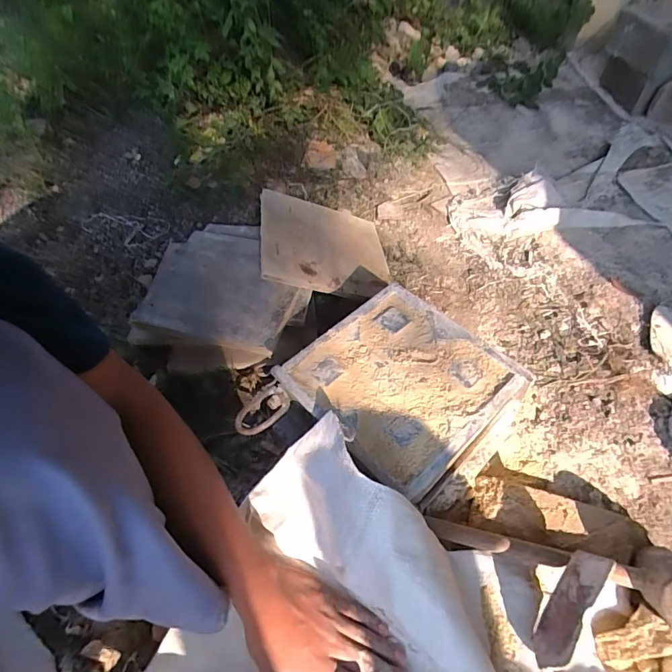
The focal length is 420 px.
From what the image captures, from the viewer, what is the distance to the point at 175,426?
1.213ft

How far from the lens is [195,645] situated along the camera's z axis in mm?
437

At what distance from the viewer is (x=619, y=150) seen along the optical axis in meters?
1.047

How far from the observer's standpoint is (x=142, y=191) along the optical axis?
0.996m

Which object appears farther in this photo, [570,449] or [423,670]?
[570,449]

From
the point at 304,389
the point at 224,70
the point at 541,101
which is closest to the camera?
the point at 304,389

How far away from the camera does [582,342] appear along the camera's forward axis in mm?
695

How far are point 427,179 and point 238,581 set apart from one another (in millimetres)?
931

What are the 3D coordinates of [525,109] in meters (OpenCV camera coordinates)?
(0.562, -0.674, 1.256)

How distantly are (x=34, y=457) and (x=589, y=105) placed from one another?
1.574 metres

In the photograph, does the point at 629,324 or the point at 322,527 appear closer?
the point at 322,527

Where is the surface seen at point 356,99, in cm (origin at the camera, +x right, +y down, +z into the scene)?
(5.5, -63.4, 113.0)

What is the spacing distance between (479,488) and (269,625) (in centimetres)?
29.9

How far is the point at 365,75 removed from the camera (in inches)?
46.66

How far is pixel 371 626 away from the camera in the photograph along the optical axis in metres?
0.464

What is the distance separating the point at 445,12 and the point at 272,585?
82.27 inches

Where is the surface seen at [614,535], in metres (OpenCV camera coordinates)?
(0.328, 0.235, 0.497)

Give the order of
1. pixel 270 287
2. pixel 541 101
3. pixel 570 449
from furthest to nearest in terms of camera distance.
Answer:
pixel 541 101, pixel 270 287, pixel 570 449

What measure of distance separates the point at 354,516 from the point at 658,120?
1.402 metres

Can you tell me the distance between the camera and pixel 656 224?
89.0 centimetres

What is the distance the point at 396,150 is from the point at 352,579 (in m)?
1.008

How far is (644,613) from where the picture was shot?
43.6 centimetres

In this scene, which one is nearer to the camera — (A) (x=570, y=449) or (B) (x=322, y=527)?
(B) (x=322, y=527)
